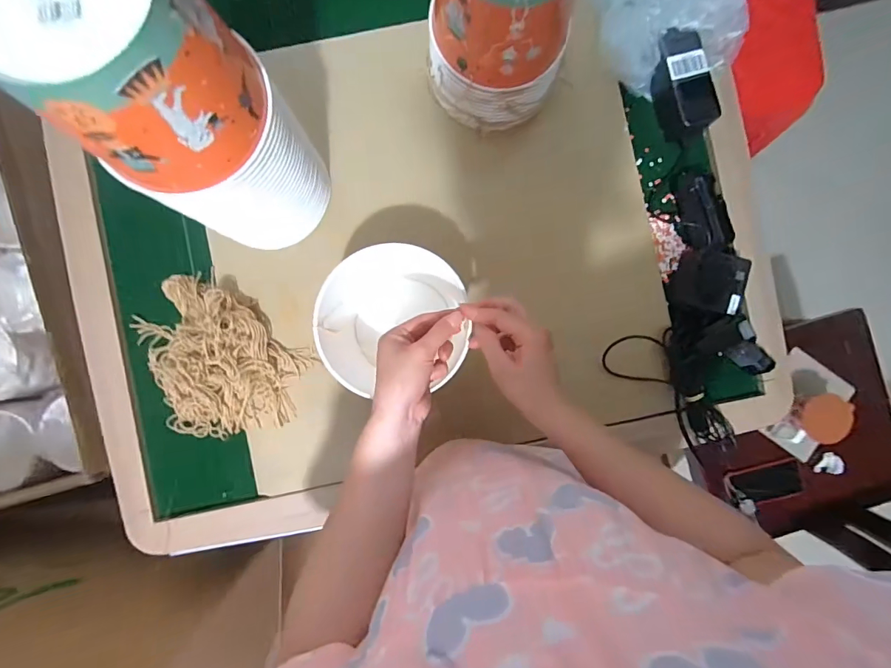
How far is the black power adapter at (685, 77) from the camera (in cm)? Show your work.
Endpoints: (666, 31), (694, 136)
Physical size ≈ 14.7 cm
Size in pixels = √((694 − 666)² + (136 − 31)²) = 109 px
Focal length ≈ 420 px
Distance = focal length × physical size ÷ size in pixels = 420 × 14.7 ÷ 109 = 56.6 cm
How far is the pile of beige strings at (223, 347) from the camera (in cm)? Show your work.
Endpoints: (147, 358), (317, 358)
Physical size ≈ 22.2 cm
Size in pixels = 317 − 147 = 170 px
Distance = focal length × physical size ÷ size in pixels = 420 × 22.2 ÷ 170 = 54.8 cm
